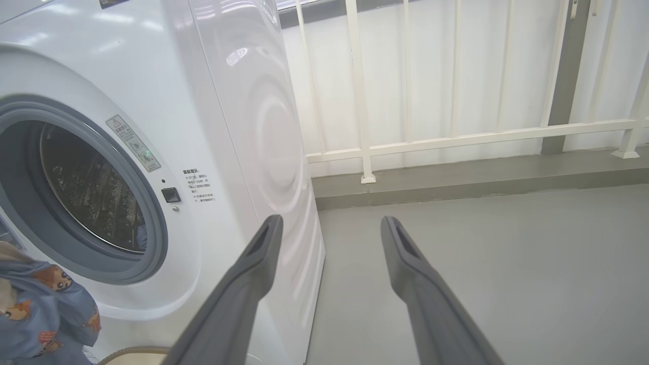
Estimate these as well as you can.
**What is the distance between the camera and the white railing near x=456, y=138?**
1181 millimeters

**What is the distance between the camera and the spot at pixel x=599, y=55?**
965 millimeters

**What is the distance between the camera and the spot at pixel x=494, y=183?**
1098 millimeters

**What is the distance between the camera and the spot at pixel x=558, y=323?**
560 millimeters

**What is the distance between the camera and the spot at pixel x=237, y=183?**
355 millimeters

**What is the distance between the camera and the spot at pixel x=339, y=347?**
610 millimeters

